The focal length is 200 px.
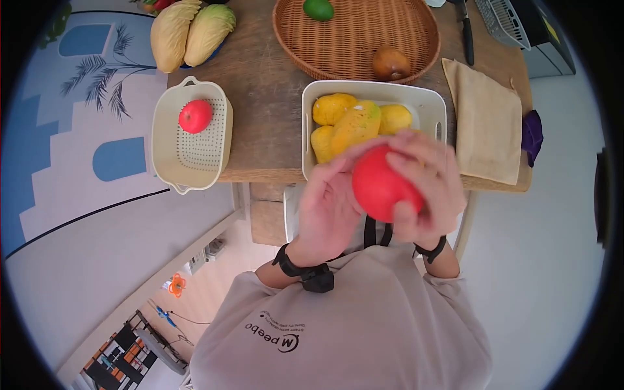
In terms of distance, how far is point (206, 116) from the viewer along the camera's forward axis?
1.218 feet

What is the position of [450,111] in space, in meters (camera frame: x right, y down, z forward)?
(0.323, -0.192, 0.329)

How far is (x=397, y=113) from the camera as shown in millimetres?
292

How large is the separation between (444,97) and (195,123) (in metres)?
0.552

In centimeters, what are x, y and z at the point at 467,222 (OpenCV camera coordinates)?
(123.0, 18.8, 114.0)

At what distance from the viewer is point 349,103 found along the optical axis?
1.005ft

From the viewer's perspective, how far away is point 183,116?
1.159 ft

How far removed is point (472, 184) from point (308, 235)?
1.452ft

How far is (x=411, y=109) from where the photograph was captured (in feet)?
1.112

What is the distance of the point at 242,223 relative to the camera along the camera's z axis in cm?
134.6

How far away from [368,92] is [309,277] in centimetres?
33.7

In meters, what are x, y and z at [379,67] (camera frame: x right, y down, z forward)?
(0.129, -0.227, 0.276)

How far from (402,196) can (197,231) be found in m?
0.904

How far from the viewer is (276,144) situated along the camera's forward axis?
0.407 metres

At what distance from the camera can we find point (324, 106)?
1.016 feet

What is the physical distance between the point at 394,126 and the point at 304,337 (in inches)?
13.60

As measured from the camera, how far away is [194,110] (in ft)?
1.158

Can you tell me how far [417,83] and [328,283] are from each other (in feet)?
1.393
